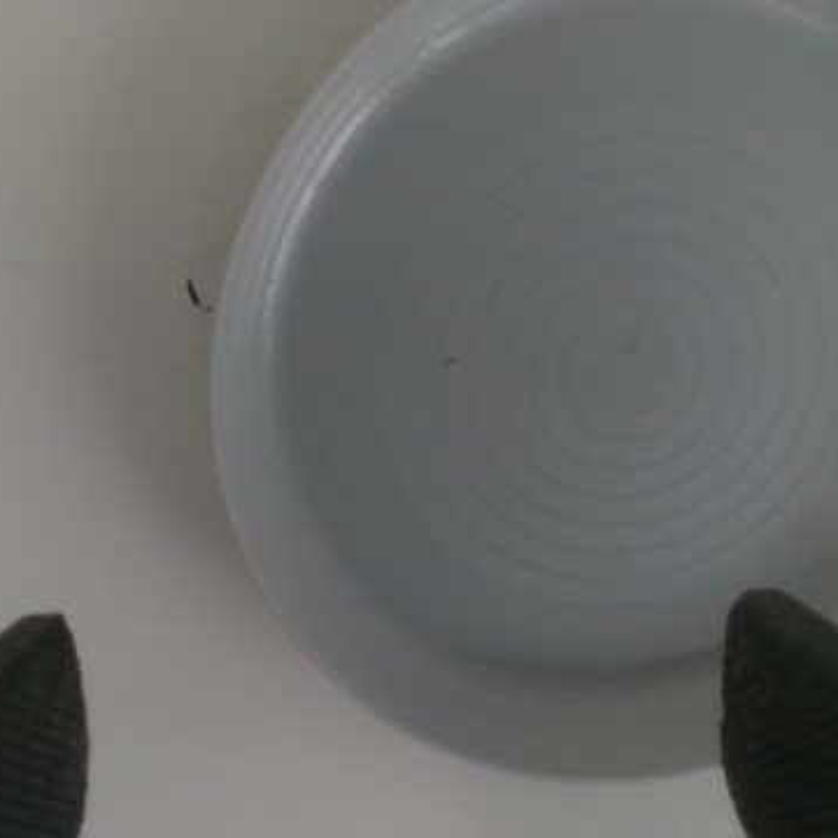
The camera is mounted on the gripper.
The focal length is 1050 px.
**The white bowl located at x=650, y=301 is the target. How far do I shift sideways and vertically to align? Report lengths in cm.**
5.6 centimeters right and 1.4 centimeters up, then it's aligned.

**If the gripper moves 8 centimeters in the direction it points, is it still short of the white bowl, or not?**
Yes.

